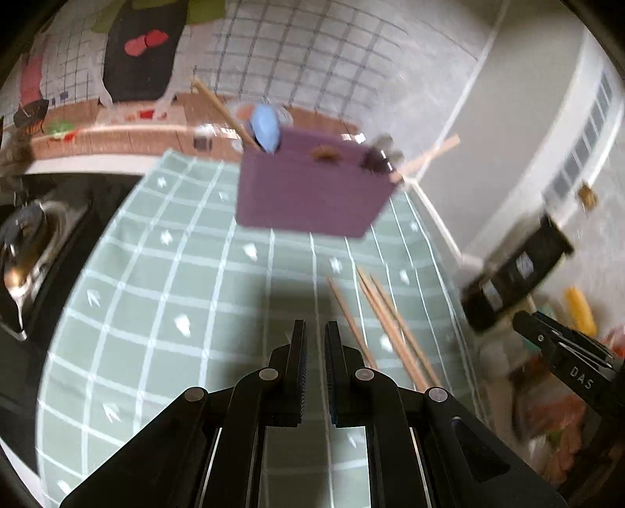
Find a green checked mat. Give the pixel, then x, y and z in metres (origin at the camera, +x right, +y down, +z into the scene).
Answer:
[163,297], at (-0.139, 0.031, 0.191)

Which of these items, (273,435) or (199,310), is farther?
(199,310)

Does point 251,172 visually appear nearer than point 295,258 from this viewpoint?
Yes

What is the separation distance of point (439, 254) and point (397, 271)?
80mm

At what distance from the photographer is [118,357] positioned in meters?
0.138

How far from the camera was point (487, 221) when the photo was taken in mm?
256

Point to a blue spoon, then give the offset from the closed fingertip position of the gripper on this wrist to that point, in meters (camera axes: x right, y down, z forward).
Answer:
(264, 126), offset (-0.056, -0.192, 0.109)

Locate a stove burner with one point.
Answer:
(23,249)

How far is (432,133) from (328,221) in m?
0.272

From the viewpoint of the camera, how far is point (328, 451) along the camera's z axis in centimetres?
14.7

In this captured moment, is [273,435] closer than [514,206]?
Yes

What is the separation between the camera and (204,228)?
0.260m

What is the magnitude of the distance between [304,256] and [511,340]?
286 mm

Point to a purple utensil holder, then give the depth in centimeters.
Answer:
[313, 187], 25.1 centimeters

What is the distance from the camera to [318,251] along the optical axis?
0.291 meters

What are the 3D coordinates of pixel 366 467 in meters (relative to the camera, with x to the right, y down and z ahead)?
(0.043, 0.169, 0.142)

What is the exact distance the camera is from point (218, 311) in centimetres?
20.3

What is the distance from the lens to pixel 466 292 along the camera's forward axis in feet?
1.051

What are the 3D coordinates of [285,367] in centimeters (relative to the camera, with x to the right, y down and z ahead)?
(-1.1, 4.0, 8.6)

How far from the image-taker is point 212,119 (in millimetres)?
313

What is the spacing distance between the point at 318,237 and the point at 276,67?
265mm
